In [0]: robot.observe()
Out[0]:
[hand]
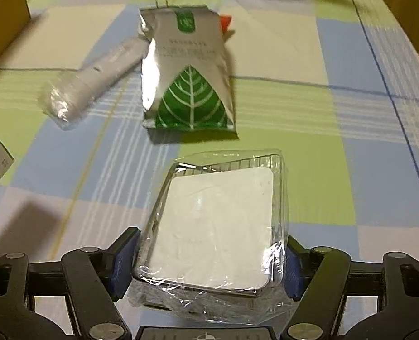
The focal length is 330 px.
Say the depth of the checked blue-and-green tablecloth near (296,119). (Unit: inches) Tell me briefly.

Roughly 12.3 inches.

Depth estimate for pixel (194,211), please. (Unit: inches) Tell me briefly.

I'd say 5.2 inches.

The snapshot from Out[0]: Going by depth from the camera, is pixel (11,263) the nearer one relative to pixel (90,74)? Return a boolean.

true

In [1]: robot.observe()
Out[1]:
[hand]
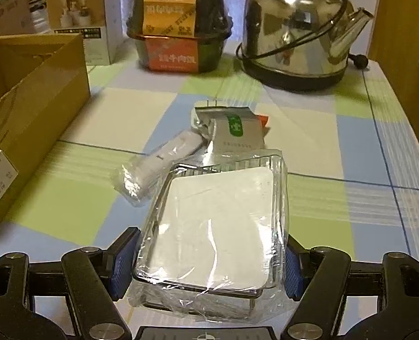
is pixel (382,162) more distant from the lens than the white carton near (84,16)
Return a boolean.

false

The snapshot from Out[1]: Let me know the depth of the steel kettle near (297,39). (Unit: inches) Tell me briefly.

I'd say 21.6 inches.

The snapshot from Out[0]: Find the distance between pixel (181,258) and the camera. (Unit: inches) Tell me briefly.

Pixel (181,258) sits about 4.7 inches away.

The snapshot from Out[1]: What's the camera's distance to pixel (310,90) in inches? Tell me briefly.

About 24.0 inches.

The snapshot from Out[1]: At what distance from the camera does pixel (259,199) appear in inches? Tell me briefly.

I'd estimate 5.1 inches.

